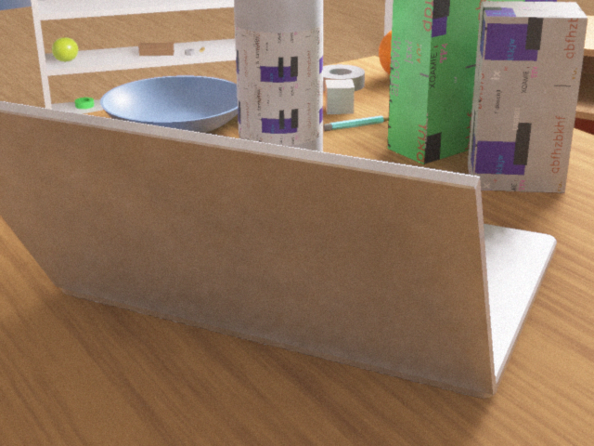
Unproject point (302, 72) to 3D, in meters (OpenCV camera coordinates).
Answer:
(0.005, -0.147, 0.885)

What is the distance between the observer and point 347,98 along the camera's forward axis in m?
1.11

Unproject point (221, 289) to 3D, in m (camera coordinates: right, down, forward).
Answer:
(-0.052, 0.045, 0.617)

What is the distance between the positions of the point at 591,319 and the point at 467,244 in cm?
27.1

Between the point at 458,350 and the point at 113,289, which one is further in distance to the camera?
the point at 113,289

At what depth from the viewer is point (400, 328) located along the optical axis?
56.7 centimetres

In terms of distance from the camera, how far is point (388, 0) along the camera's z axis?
4121 millimetres

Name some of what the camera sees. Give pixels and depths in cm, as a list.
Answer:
- bowl (174,102): 113.1 cm
- pencil (355,123): 107.1 cm

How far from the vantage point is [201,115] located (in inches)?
43.53

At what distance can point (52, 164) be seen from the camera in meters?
0.56

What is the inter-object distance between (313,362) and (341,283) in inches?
4.46

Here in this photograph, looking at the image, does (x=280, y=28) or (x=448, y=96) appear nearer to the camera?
(x=280, y=28)

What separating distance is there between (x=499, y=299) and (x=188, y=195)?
11.18 inches

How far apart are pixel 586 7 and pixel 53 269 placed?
16.445 ft

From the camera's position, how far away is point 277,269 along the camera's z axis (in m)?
0.56

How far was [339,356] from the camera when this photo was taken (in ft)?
2.08

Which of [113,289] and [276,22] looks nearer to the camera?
[113,289]

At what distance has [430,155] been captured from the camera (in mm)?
970
